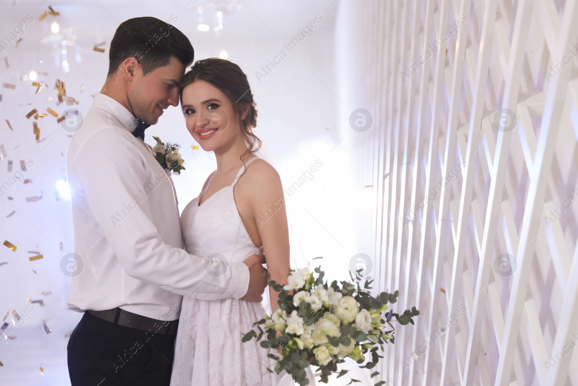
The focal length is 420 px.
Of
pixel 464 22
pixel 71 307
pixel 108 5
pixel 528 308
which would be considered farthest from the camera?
pixel 108 5

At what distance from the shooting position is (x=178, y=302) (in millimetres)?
1566

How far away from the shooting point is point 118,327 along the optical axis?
1.40m

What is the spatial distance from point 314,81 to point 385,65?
270cm

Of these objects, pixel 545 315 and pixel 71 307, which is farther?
pixel 71 307

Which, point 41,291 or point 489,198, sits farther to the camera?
point 41,291

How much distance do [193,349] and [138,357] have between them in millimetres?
184

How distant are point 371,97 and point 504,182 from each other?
1894mm

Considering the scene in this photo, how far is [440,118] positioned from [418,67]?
31cm

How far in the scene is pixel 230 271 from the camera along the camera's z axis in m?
1.42

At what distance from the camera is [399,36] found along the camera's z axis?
195 cm

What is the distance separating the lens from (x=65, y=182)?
15.0ft

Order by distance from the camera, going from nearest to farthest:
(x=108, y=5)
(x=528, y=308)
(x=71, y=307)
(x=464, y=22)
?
(x=528, y=308) < (x=464, y=22) < (x=71, y=307) < (x=108, y=5)

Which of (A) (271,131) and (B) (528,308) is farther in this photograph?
(A) (271,131)

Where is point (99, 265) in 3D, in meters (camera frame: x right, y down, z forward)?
(-0.67, 0.26, 1.47)

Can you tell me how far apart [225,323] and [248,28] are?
3939 mm

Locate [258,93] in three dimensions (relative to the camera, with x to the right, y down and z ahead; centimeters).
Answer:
(-35, -116, 485)

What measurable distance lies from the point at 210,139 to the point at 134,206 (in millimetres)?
500

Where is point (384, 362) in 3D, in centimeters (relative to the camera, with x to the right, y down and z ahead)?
(52, 92, 226)

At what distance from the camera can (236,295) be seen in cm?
145

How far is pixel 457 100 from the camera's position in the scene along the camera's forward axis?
121 centimetres

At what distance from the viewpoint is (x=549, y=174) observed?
2.48 feet

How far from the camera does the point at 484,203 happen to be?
1.14m
